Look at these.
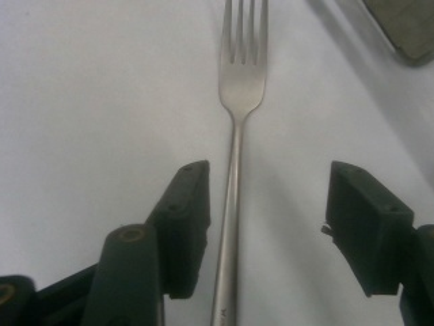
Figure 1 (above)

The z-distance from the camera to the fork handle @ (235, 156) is 15.0 centimeters.
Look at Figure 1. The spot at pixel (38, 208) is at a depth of 15.9 centimeters.
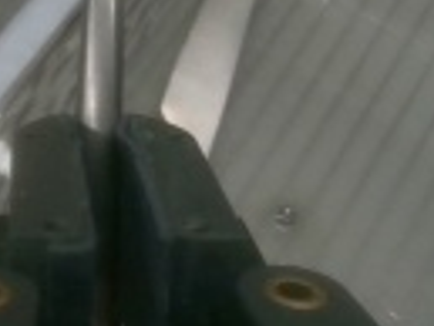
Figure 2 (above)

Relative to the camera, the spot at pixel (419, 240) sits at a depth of 26.0 centimeters.
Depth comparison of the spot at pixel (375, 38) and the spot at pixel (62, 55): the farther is the spot at pixel (375, 38).
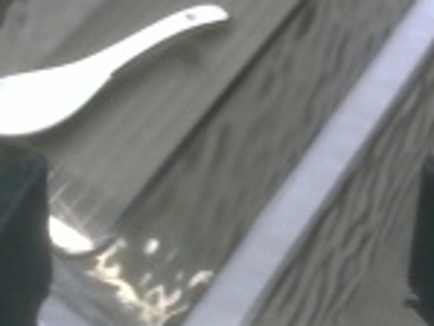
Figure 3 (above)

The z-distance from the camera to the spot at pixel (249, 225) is 24.2 centimeters.
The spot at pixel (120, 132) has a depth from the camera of 28.5 centimeters.
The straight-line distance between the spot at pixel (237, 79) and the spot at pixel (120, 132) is 10.6 centimeters.
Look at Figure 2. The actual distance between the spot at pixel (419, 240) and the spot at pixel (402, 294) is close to 1.9 centimeters.
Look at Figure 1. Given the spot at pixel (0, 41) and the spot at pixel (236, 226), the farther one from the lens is the spot at pixel (0, 41).
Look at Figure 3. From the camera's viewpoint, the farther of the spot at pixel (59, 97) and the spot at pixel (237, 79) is the spot at pixel (59, 97).
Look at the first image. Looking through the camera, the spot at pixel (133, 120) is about 15.8 centimeters away.
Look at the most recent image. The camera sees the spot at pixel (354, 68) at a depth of 27.3 centimeters.
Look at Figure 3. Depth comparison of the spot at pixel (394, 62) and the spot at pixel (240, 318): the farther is the spot at pixel (394, 62).
